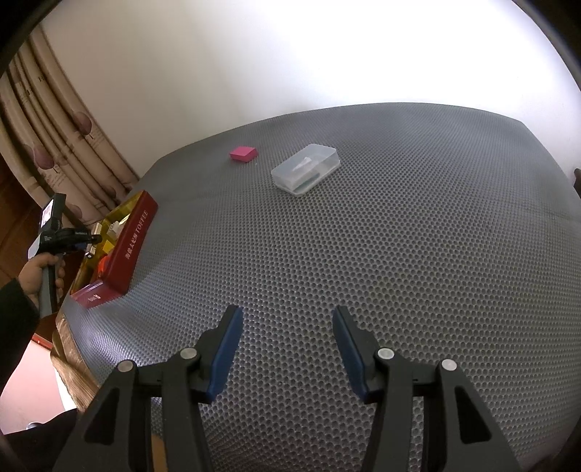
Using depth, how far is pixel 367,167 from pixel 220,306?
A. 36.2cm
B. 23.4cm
B
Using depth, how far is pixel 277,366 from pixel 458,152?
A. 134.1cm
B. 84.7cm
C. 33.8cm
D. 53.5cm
C
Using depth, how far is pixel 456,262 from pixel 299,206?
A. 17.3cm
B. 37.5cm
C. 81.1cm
A
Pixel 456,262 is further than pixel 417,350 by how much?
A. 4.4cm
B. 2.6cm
B
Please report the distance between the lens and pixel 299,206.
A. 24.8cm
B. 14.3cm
A
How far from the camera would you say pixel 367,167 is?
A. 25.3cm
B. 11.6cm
A
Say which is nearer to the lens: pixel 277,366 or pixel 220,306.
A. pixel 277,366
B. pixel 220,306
A
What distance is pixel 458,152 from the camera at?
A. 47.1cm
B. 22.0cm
B
